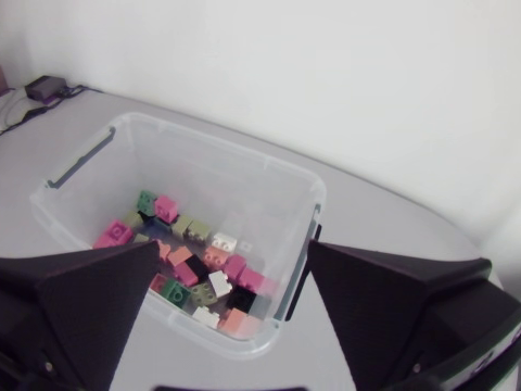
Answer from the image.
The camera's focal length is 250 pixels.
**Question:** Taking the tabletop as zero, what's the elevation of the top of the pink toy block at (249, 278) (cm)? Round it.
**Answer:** 3 centimeters.

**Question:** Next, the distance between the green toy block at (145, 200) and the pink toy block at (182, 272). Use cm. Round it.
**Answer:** 13 centimeters.

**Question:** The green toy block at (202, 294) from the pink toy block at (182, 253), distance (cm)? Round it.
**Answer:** 7 centimeters.

